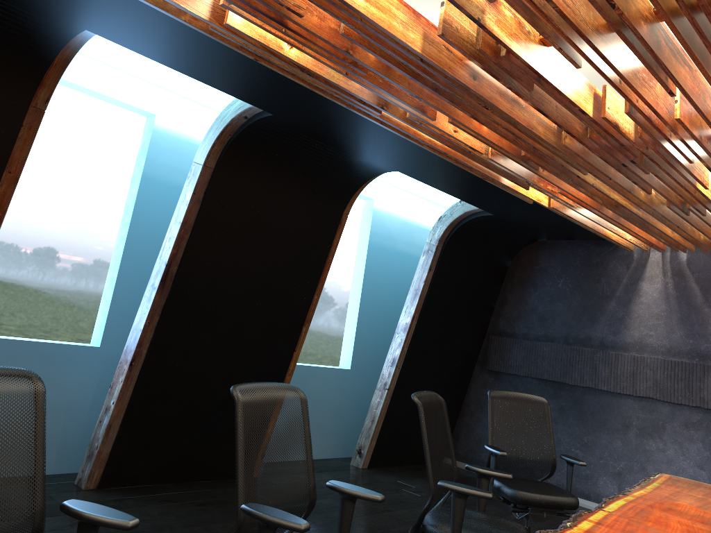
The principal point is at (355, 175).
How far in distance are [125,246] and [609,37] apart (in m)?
4.57

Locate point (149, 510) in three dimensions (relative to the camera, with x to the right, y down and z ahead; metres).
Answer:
(-1.55, 2.52, 4.58)

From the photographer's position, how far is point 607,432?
22.8ft

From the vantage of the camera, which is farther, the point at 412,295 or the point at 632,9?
the point at 412,295

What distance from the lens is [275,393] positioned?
2.87 metres

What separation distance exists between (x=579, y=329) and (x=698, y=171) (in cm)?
371

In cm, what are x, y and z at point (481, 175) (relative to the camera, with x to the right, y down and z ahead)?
(105, 1, 509)

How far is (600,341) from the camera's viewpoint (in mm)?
7279

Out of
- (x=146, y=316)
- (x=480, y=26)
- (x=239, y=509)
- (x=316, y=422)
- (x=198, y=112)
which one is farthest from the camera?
(x=316, y=422)

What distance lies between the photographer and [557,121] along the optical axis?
12.1 ft

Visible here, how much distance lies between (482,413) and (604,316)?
2075 millimetres

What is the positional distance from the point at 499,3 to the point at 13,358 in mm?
4648

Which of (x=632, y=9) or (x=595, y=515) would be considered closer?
(x=632, y=9)

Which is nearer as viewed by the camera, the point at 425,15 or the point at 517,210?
the point at 425,15

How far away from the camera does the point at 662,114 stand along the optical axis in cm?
339

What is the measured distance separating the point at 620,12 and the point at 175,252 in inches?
150

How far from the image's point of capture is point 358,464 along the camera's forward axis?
7.13 meters

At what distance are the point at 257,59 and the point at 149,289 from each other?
251 cm

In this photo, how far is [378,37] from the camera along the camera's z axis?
10.0 feet

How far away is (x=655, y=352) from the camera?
22.4 ft

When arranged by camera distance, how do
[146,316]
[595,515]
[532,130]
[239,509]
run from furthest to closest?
[146,316], [532,130], [595,515], [239,509]

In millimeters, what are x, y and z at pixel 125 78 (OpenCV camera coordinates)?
(-2192, -919, 5798)

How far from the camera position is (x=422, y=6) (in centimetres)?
386
